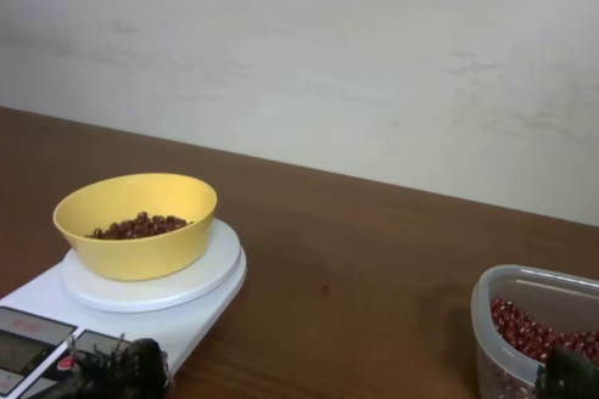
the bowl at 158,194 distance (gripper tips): 343 mm
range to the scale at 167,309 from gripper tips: 259 mm
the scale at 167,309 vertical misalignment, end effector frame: down 120 mm
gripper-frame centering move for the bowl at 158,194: left 191 mm, then down 63 mm
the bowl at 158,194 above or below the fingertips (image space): above
